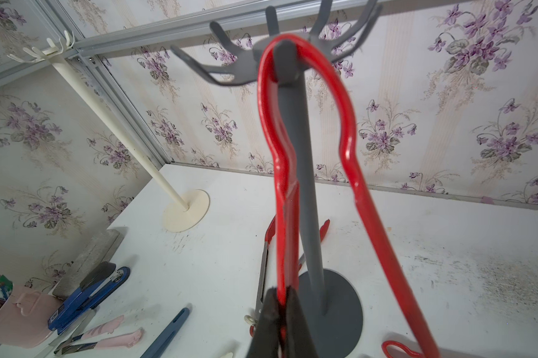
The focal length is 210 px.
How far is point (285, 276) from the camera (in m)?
0.087
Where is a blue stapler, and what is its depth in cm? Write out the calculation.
Pixel: (93, 290)
Opposite edges: (79, 287), (96, 306)
Span in the image = sqrt((96 - 79)^2 + (306 - 287)^2) = 25 px
Actual span: about 5.5 cm
Depth = focal length * actual span / span in the image = 210 * 5.5 / 25 = 46.2 cm
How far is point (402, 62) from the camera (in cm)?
39.1
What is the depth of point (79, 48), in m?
0.543
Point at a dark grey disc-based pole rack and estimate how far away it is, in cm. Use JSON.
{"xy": [342, 326], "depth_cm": 35.9}
